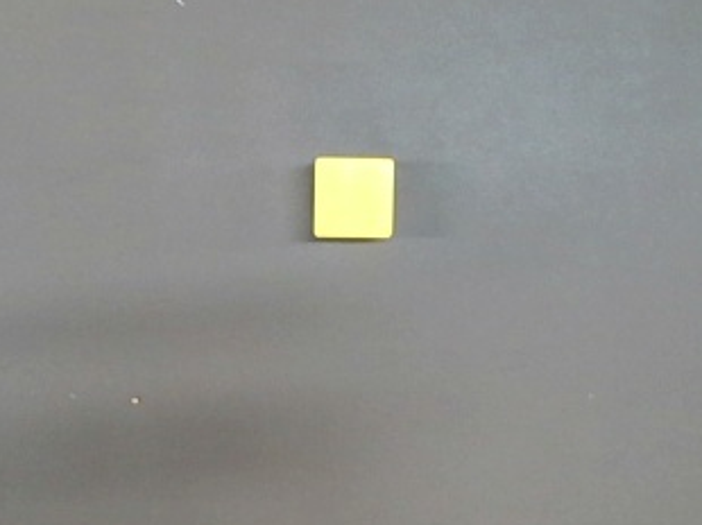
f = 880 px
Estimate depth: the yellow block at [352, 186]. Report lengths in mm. 544
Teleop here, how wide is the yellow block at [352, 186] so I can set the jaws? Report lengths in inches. 1.9
